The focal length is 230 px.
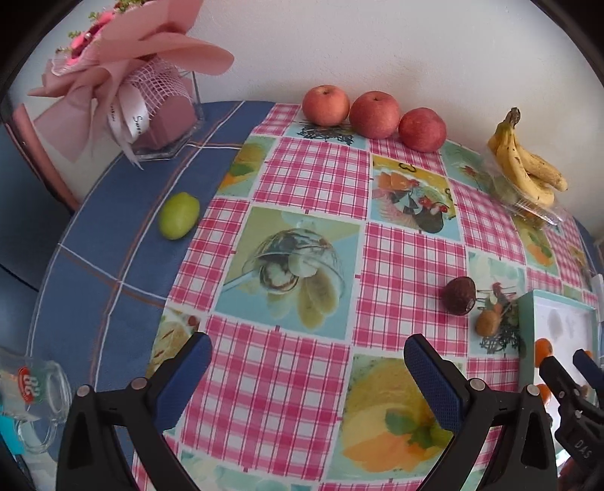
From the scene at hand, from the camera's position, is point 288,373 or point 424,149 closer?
point 288,373

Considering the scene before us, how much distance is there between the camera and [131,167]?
0.274 m

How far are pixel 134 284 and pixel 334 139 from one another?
31.0cm

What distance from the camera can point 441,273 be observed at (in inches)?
8.21

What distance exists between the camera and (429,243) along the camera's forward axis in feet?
0.726

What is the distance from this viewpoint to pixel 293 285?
7.90 inches

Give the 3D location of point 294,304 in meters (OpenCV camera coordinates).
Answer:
(-0.010, 0.033, 0.193)

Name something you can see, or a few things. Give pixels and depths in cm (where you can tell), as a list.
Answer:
- small brown kiwi (487, 323): 16.8 cm
- green lime (179, 215): 19.8 cm
- dark avocado (459, 295): 17.3 cm
- glass mug (38, 400)
- wrapped pink bouquet (125, 76)

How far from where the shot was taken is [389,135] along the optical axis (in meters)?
0.286

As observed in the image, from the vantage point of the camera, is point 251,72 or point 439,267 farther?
point 251,72

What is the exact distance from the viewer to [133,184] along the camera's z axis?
10.11 inches

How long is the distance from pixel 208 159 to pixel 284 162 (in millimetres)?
109

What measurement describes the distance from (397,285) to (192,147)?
0.335 metres

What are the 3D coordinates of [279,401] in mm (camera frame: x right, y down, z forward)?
(-20, 105, 158)

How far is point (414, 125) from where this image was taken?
262mm

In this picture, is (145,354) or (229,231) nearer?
(145,354)

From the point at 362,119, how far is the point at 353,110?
2.0 cm

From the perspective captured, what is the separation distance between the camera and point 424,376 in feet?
0.268
